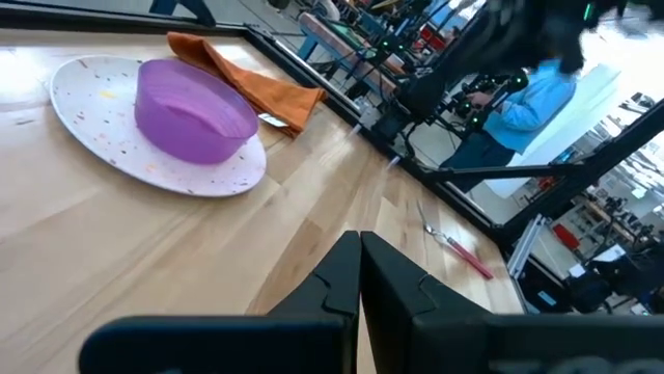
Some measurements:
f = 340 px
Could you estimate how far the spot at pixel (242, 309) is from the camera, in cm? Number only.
23.6
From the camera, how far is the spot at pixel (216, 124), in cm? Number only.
37.5
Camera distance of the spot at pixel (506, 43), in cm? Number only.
50.8
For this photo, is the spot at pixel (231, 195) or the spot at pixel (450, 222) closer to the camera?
spot at pixel (231, 195)
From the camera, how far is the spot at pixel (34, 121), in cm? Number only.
24.3
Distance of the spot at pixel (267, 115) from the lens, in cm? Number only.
48.0
